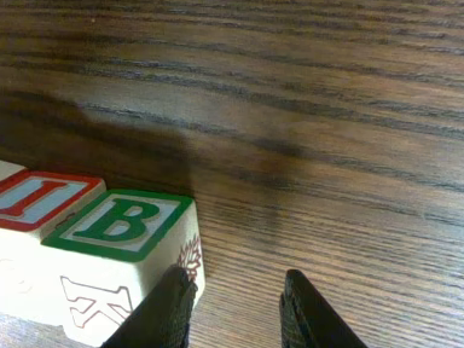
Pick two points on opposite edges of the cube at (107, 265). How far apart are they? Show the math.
Physical span ≈ 3.8 cm
Opposite edges: (58, 287), (197, 227)
Span in pixels = √((197 - 58)² + (287 - 227)²) = 151 px
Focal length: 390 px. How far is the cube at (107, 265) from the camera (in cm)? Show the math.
Depth = focal length × physical span / span in pixels = 390 × 3.8 / 151 = 9.8 cm
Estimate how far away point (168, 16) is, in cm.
9.4
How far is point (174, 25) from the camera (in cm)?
9.4
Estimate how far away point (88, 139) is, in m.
0.117
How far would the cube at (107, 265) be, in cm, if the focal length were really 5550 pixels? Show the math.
Depth = focal length × physical span / span in pixels = 5550 × 3.8 / 151 = 139.7 cm
